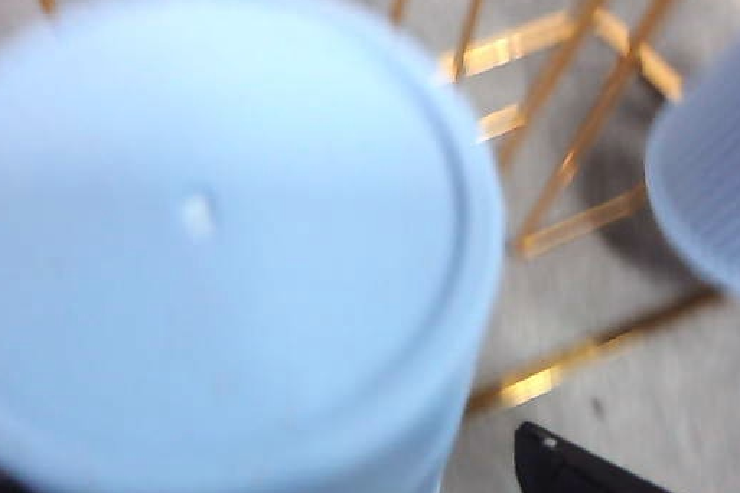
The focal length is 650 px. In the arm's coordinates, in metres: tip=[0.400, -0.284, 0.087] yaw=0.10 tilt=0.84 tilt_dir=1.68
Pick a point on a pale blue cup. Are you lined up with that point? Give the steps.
Pale blue cup: pixel (196, 238)
Spot straight below the gripper: (296, 447)
Gap right in the image ≈ -0.010 m
Gap up in the image ≈ 0.002 m
Image right, in the arm's axes = (cos(yaw), sin(yaw)) = (cos(0.10), sin(0.10)) = (0.995, 0.100)
Image up, in the arm's axes = (-sin(yaw), cos(yaw)) = (-0.100, 0.995)
Move = gap right × image right + gap up × image up = -0.010 × (0.995, 0.100) + 0.002 × (-0.100, 0.995) = (-0.010, 0.001) m
New position = tip + move = (0.400, -0.284) + (-0.010, 0.001) = (0.390, -0.283) m
Length of the move = √((-0.010)² + 0.001²) = 0.010 m
Lined up (within 0.02 m)? 0.010 < 0.02, so yes
